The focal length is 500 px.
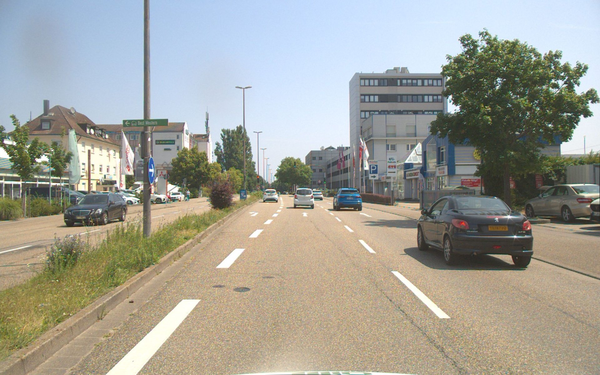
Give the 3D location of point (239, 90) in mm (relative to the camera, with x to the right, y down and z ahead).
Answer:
(-5905, -8084, 45545)

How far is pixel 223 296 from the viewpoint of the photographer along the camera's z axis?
7.48 m

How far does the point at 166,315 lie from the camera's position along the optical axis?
637cm

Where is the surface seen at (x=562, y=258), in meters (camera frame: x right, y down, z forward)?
(5.75, 1.58, 11.26)

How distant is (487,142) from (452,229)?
45.7 feet

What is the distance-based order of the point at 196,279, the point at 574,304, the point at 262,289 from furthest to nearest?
the point at 196,279 > the point at 262,289 > the point at 574,304

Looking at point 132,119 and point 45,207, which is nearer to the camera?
point 132,119

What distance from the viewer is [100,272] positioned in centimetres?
772

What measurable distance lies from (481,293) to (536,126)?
58.9 feet

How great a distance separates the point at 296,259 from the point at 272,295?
13.1ft

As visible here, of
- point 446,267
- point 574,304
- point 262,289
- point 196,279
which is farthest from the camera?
point 446,267

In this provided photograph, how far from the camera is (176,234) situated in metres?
13.1

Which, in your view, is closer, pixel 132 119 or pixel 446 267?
pixel 446 267

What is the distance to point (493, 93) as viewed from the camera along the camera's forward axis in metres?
24.8

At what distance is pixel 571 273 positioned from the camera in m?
9.70

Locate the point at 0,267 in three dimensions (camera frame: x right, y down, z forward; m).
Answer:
(-6.88, 1.79, 11.42)

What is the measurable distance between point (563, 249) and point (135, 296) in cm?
1052

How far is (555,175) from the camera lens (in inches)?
1062

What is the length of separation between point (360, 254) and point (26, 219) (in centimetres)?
2471

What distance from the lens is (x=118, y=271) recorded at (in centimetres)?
759

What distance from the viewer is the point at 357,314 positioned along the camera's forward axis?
662 cm

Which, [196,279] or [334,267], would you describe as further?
[334,267]

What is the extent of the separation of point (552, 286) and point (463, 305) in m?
2.28
